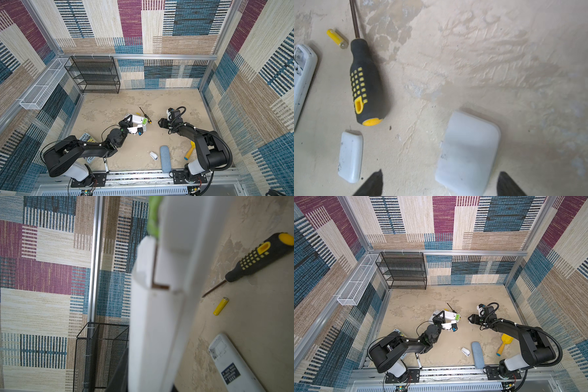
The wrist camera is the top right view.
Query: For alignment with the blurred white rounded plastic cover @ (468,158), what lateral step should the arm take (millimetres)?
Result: right by 22 mm
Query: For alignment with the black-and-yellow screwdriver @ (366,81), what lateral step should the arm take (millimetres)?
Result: left by 69 mm
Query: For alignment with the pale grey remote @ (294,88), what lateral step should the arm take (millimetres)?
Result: left by 211 mm
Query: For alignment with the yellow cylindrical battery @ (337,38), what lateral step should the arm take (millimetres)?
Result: left by 132 mm
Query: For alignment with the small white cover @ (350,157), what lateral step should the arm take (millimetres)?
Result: left by 97 mm
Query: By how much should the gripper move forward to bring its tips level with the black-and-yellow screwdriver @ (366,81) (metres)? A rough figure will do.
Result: roughly 0.09 m
